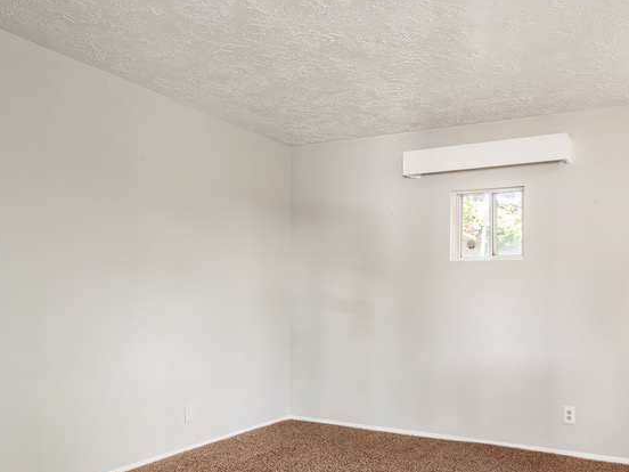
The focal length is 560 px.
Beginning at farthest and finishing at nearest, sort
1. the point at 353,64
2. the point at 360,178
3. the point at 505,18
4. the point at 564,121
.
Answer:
the point at 360,178, the point at 564,121, the point at 353,64, the point at 505,18

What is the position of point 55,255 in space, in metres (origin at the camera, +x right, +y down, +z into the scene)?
(-1.45, 0.13, 3.31)

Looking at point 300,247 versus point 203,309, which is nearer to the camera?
point 203,309

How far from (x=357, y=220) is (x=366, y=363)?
1.23 metres

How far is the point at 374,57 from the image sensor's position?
3306 mm

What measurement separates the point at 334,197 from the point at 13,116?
2.56 metres

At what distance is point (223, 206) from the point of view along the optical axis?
4504mm

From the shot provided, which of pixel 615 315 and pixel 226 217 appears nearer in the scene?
pixel 615 315

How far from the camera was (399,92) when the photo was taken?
3.86 metres

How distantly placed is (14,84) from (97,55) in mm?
485

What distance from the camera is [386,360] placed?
461cm

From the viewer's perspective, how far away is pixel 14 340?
306 centimetres

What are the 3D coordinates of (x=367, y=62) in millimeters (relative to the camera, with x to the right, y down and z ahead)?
(329, -997, 3371)

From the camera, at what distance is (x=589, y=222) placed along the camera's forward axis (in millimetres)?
3869

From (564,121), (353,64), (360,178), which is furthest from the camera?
(360,178)

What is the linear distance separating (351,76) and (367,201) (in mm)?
1435

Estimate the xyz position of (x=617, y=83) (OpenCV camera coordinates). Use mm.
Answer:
(1921, -945, 3491)

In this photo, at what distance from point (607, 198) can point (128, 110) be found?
10.8 ft

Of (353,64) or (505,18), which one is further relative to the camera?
(353,64)

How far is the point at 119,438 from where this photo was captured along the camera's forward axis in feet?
11.6

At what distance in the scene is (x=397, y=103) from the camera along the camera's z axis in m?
4.06

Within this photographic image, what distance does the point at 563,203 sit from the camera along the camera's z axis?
3988 millimetres

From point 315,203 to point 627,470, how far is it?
321 cm
